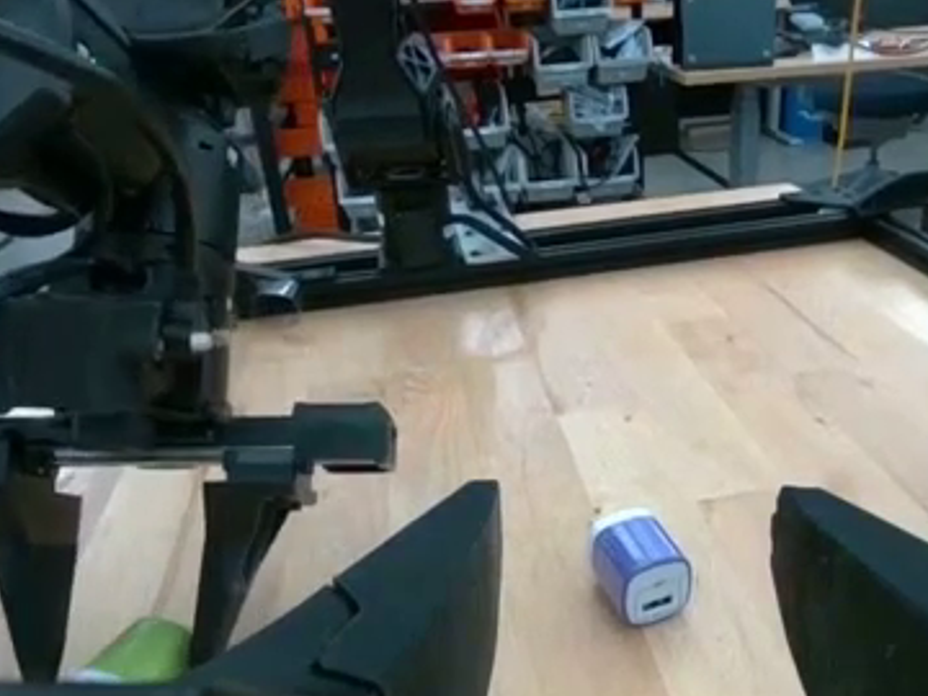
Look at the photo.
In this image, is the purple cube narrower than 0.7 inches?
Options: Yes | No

No

